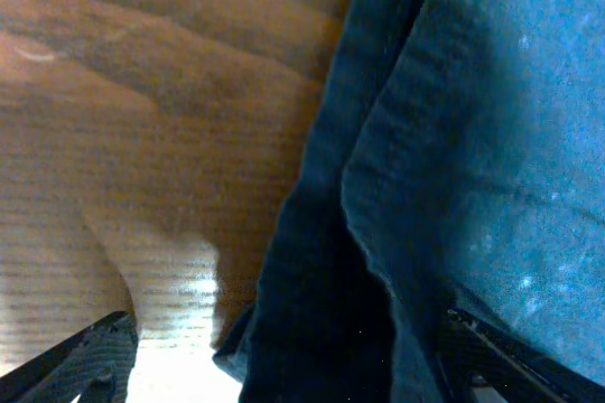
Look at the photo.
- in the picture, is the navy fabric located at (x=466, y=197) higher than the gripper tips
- yes
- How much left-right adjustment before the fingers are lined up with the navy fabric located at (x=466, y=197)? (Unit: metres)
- right: 0.056 m
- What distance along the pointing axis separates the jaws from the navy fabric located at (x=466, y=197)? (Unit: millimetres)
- 31 mm
